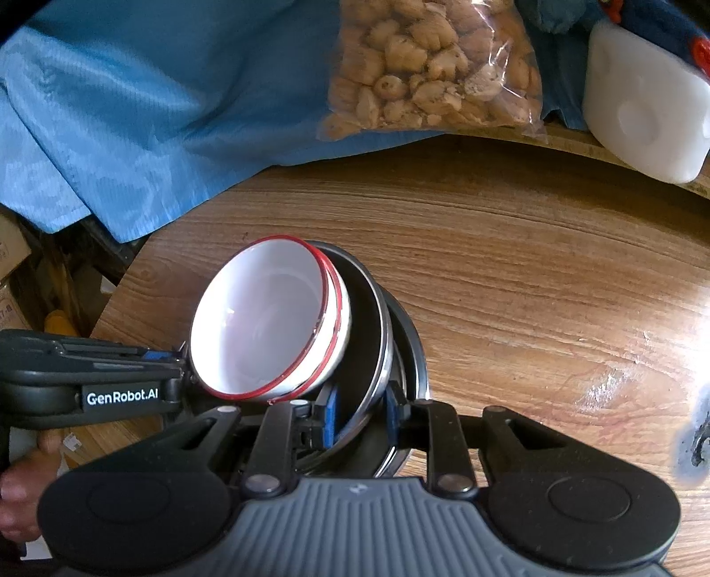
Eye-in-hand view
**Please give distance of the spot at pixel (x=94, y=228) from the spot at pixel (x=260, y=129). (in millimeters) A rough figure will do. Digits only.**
244

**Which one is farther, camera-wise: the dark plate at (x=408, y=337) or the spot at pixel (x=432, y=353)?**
spot at pixel (x=432, y=353)

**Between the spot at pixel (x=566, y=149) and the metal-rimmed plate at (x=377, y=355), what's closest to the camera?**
metal-rimmed plate at (x=377, y=355)

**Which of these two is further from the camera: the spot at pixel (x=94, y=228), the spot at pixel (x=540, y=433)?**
spot at pixel (x=94, y=228)

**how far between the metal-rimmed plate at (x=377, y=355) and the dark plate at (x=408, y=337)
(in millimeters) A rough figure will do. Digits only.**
48

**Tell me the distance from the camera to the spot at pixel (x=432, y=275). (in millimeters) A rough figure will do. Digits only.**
234

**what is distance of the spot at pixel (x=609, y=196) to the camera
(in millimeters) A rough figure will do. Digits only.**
229

